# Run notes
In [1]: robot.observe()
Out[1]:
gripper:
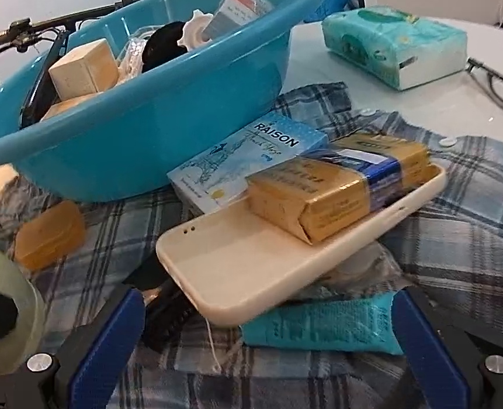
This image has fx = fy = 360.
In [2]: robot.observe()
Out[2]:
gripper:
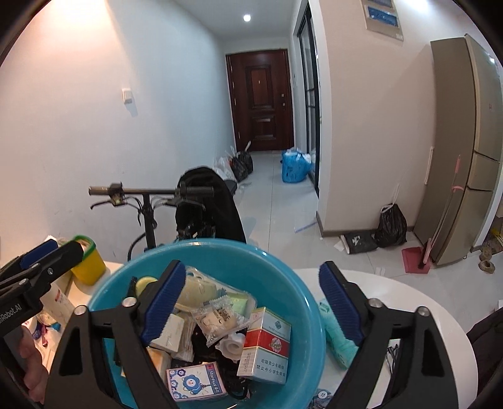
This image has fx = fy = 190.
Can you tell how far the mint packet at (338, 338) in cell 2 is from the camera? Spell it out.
two hundred five millimetres
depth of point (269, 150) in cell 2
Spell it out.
three thousand eight hundred eighty millimetres
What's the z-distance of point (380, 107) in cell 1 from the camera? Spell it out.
two hundred sixty-nine millimetres
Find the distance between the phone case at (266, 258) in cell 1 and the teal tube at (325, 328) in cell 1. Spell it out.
thirty-nine millimetres
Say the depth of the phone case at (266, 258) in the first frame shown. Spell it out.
one hundred forty-nine millimetres
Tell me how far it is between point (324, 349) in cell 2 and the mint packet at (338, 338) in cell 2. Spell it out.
seventy-seven millimetres
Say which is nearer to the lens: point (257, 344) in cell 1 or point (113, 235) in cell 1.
point (257, 344) in cell 1
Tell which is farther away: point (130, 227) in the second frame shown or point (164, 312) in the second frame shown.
point (130, 227) in the second frame shown
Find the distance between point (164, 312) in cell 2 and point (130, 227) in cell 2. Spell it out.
one thousand two hundred three millimetres
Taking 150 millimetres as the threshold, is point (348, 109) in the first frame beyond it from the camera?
yes
